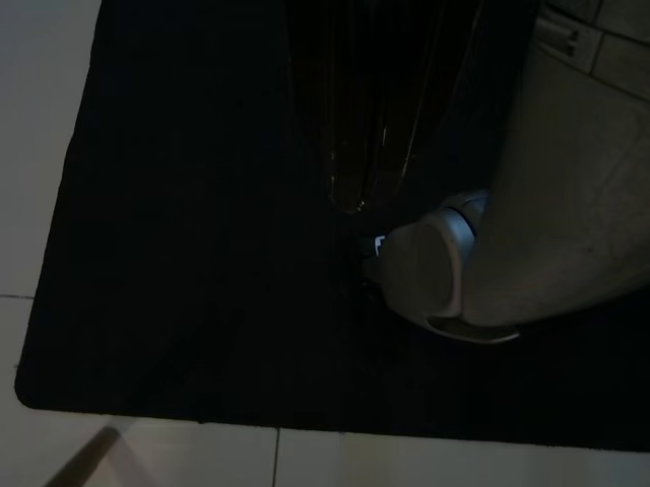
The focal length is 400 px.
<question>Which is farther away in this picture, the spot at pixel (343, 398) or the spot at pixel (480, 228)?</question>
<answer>the spot at pixel (343, 398)</answer>
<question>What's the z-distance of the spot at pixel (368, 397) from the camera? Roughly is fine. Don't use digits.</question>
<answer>fifty-nine centimetres</answer>
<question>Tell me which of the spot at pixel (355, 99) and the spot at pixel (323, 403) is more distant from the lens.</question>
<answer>the spot at pixel (323, 403)</answer>
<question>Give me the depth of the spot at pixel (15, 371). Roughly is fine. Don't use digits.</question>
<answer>fifty-seven centimetres</answer>
